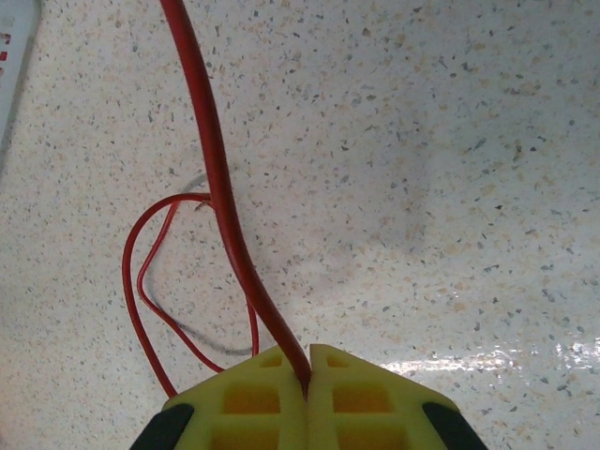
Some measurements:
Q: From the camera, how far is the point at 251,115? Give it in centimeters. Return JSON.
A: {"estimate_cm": 17.1}
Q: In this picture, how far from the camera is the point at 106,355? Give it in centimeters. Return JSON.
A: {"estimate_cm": 25.9}
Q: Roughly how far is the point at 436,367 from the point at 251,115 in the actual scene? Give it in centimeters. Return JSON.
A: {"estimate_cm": 13.8}
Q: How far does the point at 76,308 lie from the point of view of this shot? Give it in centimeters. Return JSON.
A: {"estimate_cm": 26.5}
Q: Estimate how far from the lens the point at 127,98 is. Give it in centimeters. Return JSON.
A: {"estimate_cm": 20.3}
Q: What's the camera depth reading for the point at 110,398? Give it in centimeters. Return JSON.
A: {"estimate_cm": 26.8}
